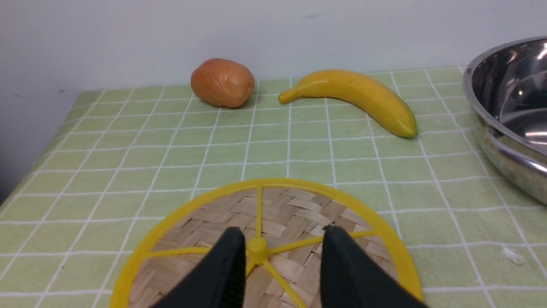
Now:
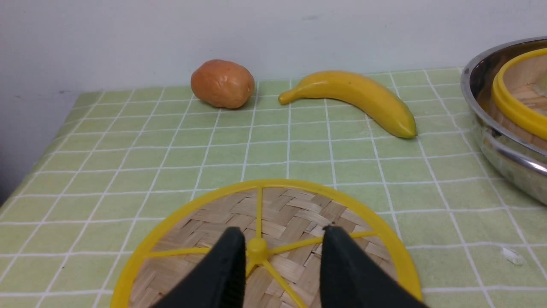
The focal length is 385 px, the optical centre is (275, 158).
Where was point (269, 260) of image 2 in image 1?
[269, 259]
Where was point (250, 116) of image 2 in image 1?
[250, 116]
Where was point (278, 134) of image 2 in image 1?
[278, 133]
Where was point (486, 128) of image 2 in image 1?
[488, 128]
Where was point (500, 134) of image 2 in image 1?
[501, 134]
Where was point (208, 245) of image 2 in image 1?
[208, 245]
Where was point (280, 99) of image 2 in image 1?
[280, 98]
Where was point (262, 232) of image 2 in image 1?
[262, 232]
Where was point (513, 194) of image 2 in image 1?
[513, 194]
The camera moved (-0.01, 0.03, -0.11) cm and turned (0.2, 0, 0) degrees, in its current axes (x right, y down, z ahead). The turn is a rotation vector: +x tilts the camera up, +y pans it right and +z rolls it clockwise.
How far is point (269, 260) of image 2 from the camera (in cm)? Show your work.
In image 1: (269, 259)
Lens distortion: small
Corrected for the turn = (269, 259) rotated by (-0.2, 0, 0) degrees = (269, 260)
Disparity in x = 269 - 269 = 0 px, too small to triangulate
Depth by eye ~ 27.3 cm
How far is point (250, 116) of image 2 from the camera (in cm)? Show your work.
In image 1: (250, 116)
Lens distortion: small
Corrected for the turn = (250, 116) rotated by (-0.2, 0, 0) degrees = (250, 117)
Disparity in y = 117 - 116 = 1 px, too small to triangulate
Depth by eye ~ 44.1 cm
